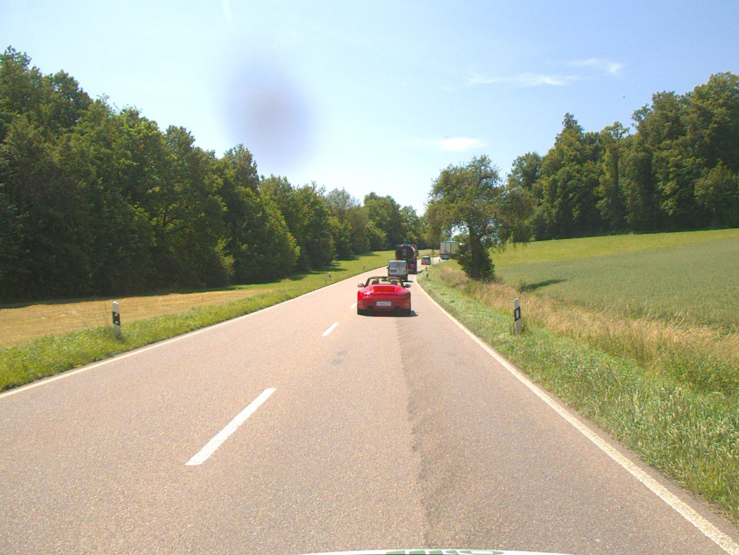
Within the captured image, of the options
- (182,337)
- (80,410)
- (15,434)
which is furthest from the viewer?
(182,337)

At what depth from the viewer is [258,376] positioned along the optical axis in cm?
1106

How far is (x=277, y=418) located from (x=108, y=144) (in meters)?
76.2

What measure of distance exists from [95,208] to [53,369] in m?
63.9

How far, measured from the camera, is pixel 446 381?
10566 mm

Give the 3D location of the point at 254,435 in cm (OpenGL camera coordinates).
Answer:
(-108, -141, -708)

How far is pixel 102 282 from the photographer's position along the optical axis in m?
73.8

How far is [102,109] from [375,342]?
71346mm

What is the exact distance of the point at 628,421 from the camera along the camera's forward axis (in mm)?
7216

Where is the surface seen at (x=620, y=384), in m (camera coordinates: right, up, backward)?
(2.99, -1.21, -8.73)

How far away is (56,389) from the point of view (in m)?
10.5

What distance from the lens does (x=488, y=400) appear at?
29.9 feet

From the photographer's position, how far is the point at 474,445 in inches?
265

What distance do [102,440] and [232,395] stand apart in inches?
99.7

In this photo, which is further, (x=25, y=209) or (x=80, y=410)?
(x=25, y=209)

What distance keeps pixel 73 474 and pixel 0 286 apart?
6426 cm

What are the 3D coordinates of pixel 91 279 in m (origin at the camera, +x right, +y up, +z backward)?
(-27.25, -0.19, -74.56)

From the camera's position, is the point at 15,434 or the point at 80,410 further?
the point at 80,410

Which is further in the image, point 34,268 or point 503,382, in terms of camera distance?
point 34,268

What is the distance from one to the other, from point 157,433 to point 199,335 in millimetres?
11827

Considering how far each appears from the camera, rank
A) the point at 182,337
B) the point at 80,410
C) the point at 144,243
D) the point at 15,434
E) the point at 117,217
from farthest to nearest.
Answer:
the point at 144,243, the point at 117,217, the point at 182,337, the point at 80,410, the point at 15,434

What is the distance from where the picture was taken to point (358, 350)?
14.6m

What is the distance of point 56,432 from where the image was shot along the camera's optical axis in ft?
24.5
